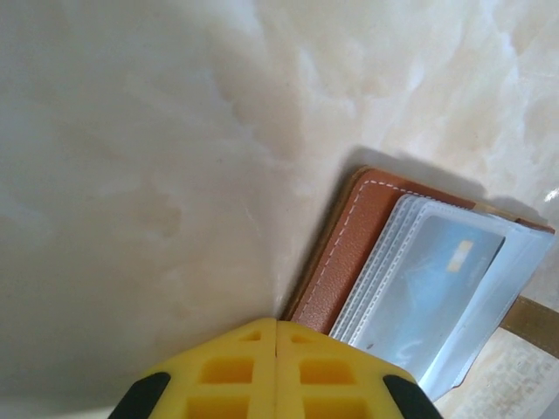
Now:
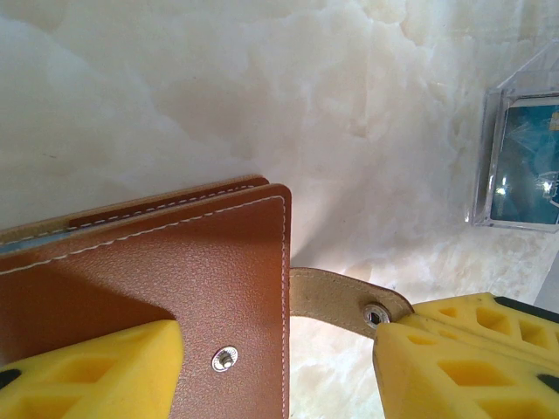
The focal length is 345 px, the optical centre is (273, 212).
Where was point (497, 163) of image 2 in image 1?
out of view
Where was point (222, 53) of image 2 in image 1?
out of view
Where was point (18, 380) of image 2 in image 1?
on the gripper
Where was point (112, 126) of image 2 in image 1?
[503, 122]
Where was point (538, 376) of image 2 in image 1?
on the gripper
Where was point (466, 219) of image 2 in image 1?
out of view
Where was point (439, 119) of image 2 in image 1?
out of view
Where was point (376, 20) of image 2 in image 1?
out of view
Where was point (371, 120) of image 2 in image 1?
out of view
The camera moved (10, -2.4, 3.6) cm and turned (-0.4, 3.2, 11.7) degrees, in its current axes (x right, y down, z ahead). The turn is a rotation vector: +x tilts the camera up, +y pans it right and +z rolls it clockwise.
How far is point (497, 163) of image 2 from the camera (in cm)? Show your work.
Same point in image 1: out of view, so can't triangulate
Depth ≈ 22.5 cm
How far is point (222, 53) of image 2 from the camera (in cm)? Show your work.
Same point in image 1: out of view, so can't triangulate
Depth ≈ 9.2 cm
